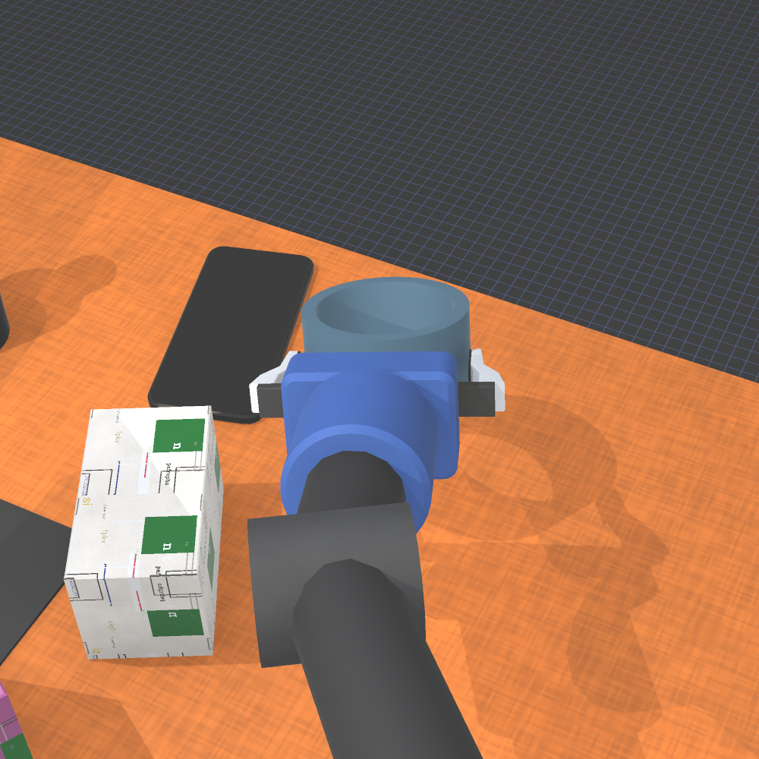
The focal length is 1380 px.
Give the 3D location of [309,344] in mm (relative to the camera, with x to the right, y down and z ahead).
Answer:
(-38, -18, 737)

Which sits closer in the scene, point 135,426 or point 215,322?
point 135,426

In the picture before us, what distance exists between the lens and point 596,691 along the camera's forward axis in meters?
0.73

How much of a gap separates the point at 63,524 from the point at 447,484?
0.756ft

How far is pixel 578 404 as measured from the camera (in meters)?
0.88

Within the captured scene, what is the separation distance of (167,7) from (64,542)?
92.83 inches

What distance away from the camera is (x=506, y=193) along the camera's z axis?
2.51 m

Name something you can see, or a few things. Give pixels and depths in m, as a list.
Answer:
- phone [232, 331]: 0.919 m

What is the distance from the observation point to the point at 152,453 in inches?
29.77

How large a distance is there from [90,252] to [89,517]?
315 mm

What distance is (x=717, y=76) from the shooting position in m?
2.75

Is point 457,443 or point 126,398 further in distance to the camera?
point 126,398

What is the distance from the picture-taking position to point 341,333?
71.8cm

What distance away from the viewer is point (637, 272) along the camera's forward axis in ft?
7.72

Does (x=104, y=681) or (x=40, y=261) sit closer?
(x=104, y=681)

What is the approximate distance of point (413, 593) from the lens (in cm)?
52.2

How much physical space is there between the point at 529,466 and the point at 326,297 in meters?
0.17

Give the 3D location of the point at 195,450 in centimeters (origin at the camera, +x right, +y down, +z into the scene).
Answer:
(-10.1, 3.9, 75.7)
